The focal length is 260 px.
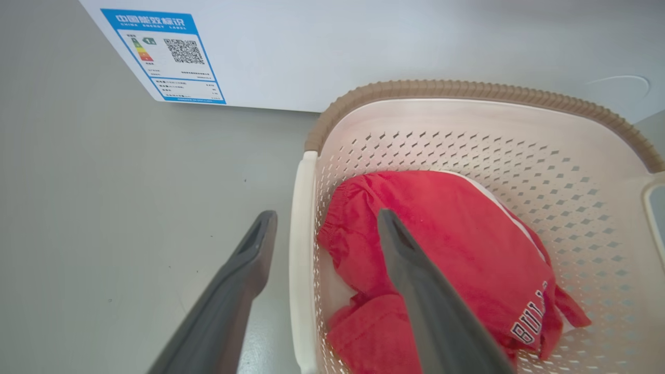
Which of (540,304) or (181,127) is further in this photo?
(181,127)

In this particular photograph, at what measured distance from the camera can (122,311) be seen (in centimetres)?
23.0

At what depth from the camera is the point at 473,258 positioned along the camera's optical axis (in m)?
0.218

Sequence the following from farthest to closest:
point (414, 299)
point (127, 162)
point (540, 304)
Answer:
1. point (127, 162)
2. point (540, 304)
3. point (414, 299)

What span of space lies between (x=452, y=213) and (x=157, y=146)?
1.063ft

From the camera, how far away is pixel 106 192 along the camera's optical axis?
0.877 ft

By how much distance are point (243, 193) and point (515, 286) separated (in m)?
0.274

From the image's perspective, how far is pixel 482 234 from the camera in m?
0.226

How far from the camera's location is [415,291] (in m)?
0.069

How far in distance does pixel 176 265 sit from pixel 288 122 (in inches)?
7.83

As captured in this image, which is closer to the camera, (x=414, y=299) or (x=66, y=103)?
(x=414, y=299)

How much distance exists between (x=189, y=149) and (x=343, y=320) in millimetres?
246

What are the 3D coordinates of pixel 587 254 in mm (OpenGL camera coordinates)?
(242, -72, -227)

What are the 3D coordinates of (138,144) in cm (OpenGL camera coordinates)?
(-22.2, 4.0, -29.1)

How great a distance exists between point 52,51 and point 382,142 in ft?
1.540

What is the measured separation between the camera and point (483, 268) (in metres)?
0.215

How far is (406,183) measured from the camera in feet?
0.795

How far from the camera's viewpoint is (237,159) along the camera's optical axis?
0.296 metres

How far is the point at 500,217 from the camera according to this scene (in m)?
0.233

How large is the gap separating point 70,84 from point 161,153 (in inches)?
6.81

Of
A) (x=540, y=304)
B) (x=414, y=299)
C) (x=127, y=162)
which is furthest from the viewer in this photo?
(x=127, y=162)

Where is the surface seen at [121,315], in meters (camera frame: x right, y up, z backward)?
(-0.194, -0.127, -0.228)
